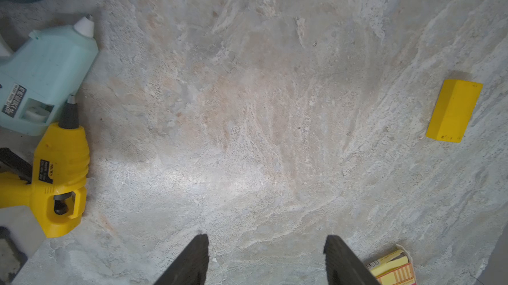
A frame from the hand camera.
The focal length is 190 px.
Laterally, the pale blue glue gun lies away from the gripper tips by 7.2 inches to the left.
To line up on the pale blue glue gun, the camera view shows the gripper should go up.
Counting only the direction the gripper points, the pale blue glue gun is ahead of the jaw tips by 3.8 inches.
